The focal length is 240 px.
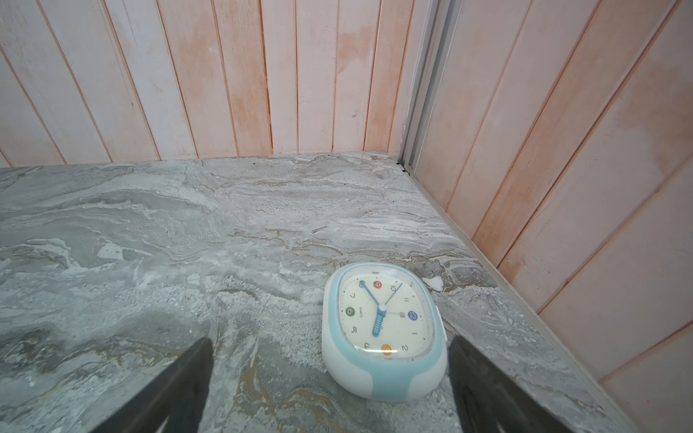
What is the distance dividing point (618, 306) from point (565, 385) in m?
0.094

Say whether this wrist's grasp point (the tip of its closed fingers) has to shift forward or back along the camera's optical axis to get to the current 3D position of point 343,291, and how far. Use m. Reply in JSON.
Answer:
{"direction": "forward", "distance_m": 0.111}

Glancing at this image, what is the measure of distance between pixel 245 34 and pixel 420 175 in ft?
1.283

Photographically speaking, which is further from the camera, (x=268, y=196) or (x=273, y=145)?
(x=273, y=145)

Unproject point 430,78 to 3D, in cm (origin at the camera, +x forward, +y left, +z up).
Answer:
(42.0, -17.5, 21.7)

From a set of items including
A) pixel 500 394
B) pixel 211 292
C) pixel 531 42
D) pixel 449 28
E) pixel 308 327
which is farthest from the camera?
pixel 449 28

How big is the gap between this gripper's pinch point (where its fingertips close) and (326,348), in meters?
0.094

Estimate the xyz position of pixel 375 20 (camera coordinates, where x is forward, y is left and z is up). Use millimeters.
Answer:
(395, -75, 292)

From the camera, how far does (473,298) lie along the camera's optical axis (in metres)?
0.247

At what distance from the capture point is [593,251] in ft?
0.768

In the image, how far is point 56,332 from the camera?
0.670 ft

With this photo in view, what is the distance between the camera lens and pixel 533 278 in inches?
11.60

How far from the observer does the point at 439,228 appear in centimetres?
32.6

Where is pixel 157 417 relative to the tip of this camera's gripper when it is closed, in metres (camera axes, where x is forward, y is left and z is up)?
(-0.029, 0.045, -0.001)

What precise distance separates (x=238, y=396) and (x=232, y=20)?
44.3 centimetres

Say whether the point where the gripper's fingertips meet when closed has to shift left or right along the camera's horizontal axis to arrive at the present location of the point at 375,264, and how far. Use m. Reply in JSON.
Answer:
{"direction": "right", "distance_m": 0.043}

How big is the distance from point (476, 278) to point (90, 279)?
40.3 cm

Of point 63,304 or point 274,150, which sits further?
point 274,150

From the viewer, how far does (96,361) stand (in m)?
0.189

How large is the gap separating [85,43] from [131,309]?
371 millimetres

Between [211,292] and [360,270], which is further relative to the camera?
[211,292]

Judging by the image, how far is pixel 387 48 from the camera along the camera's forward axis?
1.375 ft

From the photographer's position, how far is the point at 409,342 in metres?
0.173

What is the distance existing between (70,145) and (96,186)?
0.369 ft

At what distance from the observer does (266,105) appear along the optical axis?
432 millimetres

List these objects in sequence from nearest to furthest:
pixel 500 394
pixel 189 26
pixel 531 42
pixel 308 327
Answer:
pixel 500 394
pixel 308 327
pixel 531 42
pixel 189 26

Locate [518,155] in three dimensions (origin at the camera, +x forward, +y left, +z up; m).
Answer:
(0.300, -0.234, 0.065)
